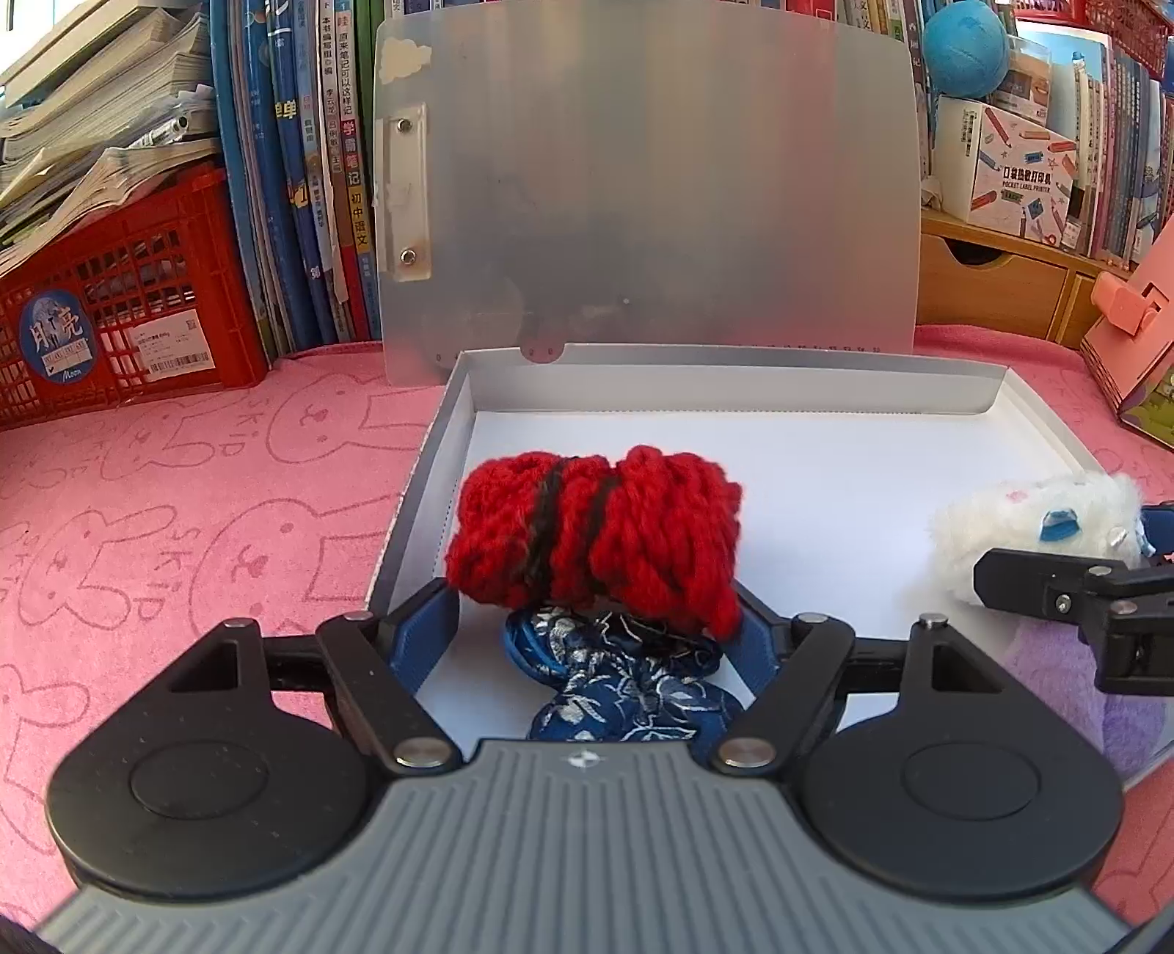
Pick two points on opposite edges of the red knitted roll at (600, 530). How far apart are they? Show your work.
Physical size: about 7.1 cm
Endpoints: (457, 510), (735, 550)
Size in the image = sqrt((735 - 457)^2 + (550 - 510)^2) = 281 px
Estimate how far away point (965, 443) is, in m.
0.235
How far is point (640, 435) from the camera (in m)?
0.242
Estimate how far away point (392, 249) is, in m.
0.262
